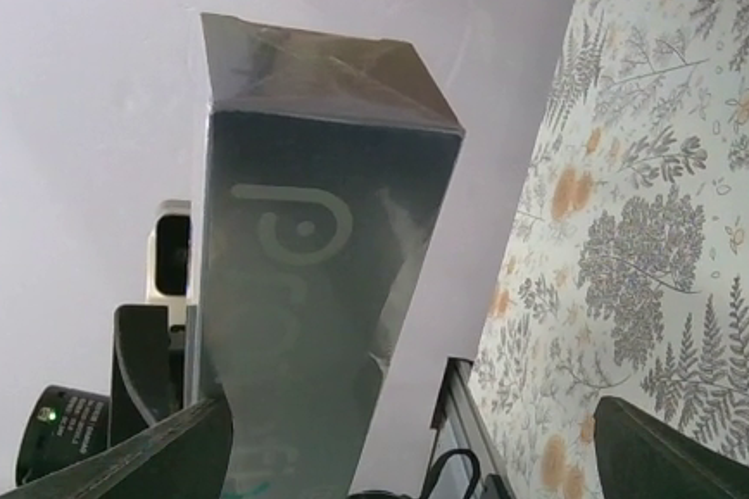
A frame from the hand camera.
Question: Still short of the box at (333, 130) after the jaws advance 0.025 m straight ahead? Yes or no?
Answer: no

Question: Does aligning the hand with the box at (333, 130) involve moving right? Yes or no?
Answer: no

